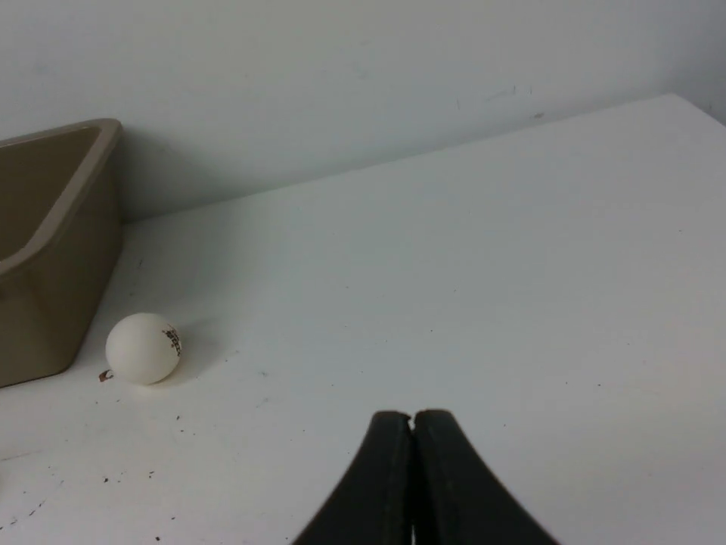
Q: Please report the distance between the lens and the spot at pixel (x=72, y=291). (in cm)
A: 42.8
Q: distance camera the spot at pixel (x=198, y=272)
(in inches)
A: 19.6
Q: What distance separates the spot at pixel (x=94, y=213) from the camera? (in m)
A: 0.478
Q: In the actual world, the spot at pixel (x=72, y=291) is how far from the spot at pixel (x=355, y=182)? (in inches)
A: 9.2
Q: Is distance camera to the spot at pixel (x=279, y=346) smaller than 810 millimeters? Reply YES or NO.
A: YES
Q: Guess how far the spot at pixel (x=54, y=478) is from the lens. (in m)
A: 0.355
